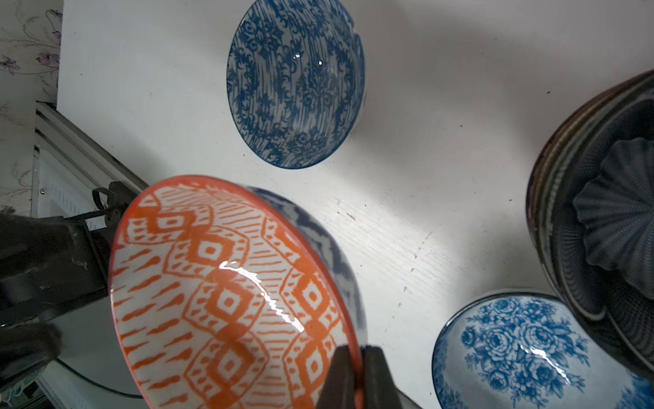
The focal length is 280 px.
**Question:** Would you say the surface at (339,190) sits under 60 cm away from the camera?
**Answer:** Yep

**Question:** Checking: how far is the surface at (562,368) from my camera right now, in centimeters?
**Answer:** 18.8 cm

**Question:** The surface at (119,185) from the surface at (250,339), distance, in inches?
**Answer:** 13.8 in

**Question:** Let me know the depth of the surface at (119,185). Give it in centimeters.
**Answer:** 39.3 cm

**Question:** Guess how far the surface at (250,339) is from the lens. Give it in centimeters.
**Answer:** 14.5 cm

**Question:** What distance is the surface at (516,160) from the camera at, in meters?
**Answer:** 0.190 m

